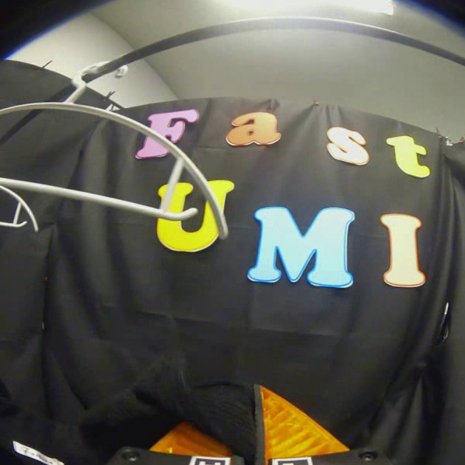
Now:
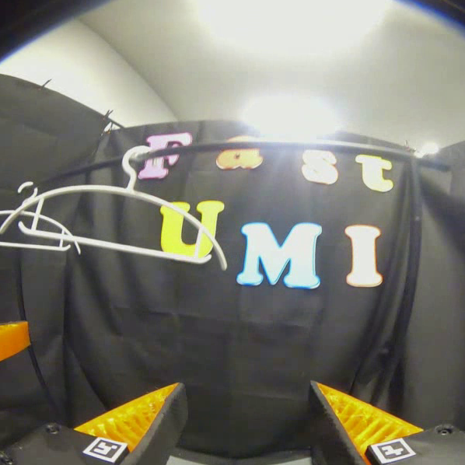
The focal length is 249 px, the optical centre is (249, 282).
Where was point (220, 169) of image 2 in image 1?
[230, 146]
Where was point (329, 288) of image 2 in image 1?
[362, 288]
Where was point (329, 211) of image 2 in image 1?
[360, 197]
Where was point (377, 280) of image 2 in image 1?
[419, 279]
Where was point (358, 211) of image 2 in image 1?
[394, 199]
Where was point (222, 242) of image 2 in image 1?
[232, 229]
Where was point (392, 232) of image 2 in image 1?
[432, 225]
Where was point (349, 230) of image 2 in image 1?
[385, 219]
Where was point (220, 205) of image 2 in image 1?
[229, 185]
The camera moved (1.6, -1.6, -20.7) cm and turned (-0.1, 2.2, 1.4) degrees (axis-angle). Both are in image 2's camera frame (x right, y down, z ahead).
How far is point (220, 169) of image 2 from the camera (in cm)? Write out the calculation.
Same point in image 1: (230, 146)
Lens distortion: too large to triangulate
Estimated depth ≈ 108.3 cm
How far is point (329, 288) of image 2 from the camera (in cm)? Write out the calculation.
Same point in image 1: (362, 288)
Lens distortion: too large to triangulate
Estimated depth ≈ 99.4 cm
